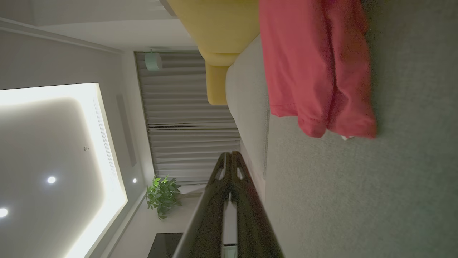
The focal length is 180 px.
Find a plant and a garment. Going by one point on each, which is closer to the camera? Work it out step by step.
Plant: pixel (162, 192), depth ≈ 335.5 cm
Garment: pixel (315, 49), depth ≈ 12.9 cm
Comparison: 12.9 < 335.5
Closer: garment
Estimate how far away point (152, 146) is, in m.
3.919
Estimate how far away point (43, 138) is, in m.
1.964
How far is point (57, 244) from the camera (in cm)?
207.2
